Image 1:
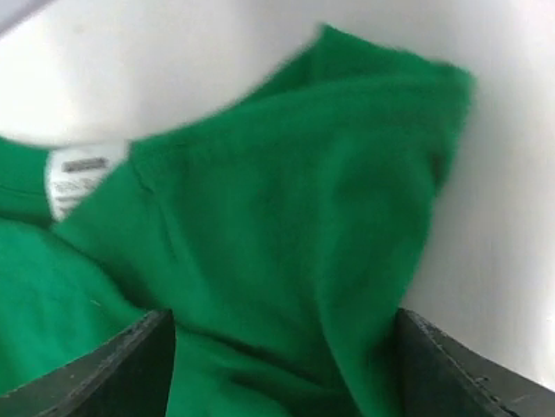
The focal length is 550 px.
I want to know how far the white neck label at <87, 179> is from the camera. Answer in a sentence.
It's 8.5 inches away.
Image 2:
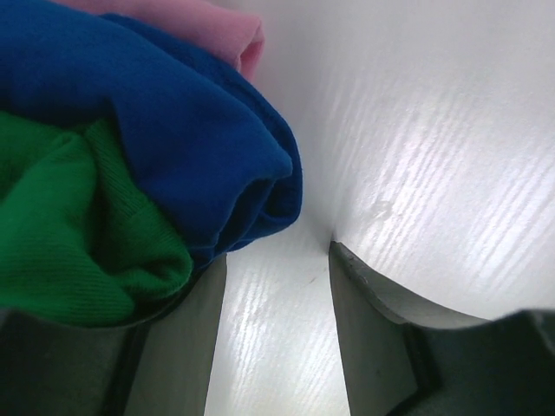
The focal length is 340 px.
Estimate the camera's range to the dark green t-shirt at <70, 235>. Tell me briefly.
Looks like 2.7 inches.
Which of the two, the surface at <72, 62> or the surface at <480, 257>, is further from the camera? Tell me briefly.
Farther: the surface at <480, 257>
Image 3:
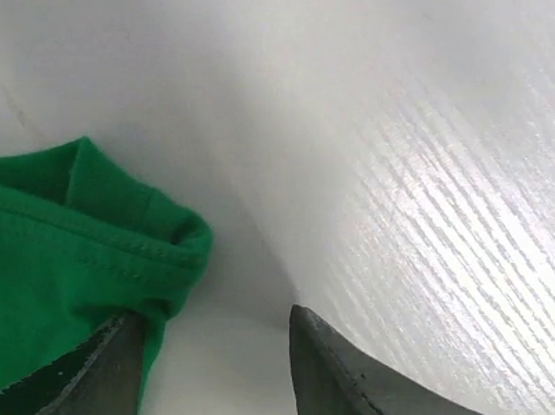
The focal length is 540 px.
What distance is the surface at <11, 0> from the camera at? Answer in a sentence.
The camera is 5.8 inches from the surface at <11, 0>.
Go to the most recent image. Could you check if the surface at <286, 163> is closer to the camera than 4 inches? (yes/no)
no
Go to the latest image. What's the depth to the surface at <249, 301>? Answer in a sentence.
The camera is 6.3 inches from the surface at <249, 301>.
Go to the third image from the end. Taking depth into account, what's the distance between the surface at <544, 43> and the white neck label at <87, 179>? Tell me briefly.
Roughly 6.5 inches in a straight line.
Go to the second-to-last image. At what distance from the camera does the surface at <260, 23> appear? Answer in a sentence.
It's about 4.2 inches away.
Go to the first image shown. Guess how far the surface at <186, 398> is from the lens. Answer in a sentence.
The depth is 7.3 inches.
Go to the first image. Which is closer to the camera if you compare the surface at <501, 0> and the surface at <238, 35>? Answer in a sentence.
Pretty sure it's the surface at <501, 0>.
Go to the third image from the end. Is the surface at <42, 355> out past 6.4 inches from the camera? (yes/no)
yes
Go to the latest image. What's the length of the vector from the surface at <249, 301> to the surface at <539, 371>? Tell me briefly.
Straight line: 3.3 inches.
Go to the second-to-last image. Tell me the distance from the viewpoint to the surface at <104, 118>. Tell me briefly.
3.3 inches, roughly.
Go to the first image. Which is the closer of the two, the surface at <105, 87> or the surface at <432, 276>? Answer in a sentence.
The surface at <432, 276> is in front.
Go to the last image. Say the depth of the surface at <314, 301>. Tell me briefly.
Maybe 6.3 inches.
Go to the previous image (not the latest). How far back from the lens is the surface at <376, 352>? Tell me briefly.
Looks like 3.1 inches.
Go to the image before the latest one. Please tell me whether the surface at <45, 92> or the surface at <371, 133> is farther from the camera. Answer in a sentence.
The farther one is the surface at <371, 133>.
